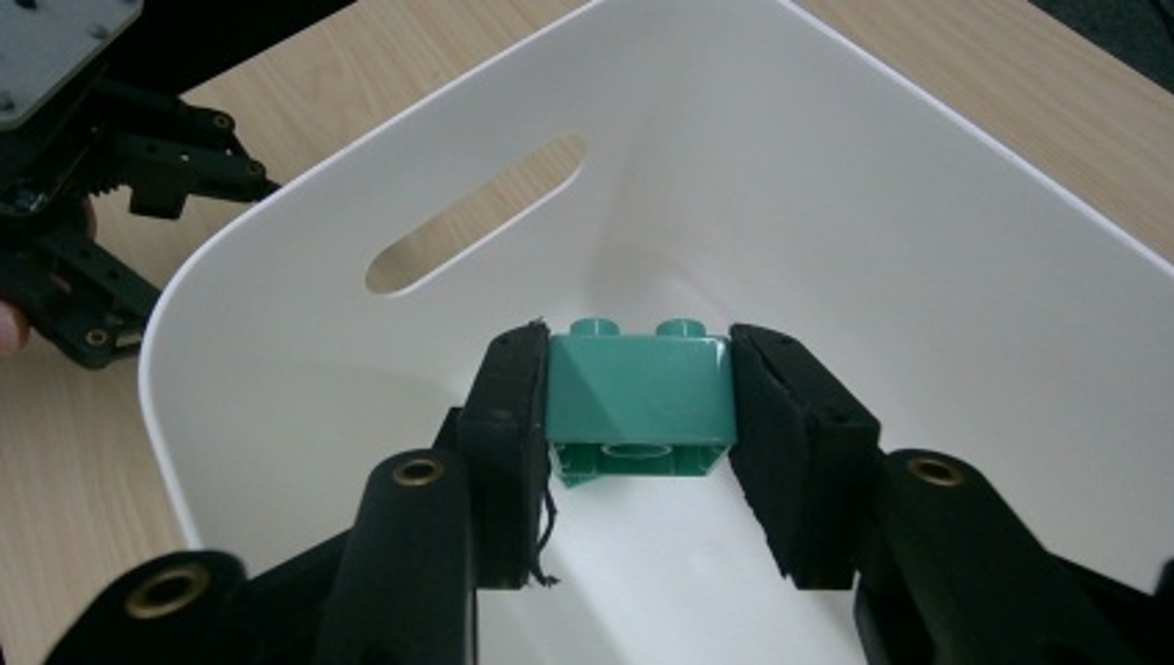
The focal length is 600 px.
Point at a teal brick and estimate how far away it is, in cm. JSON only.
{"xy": [638, 386], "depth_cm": 9.8}
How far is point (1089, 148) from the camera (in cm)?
30.3
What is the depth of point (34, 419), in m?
0.29
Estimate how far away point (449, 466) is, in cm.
6.9
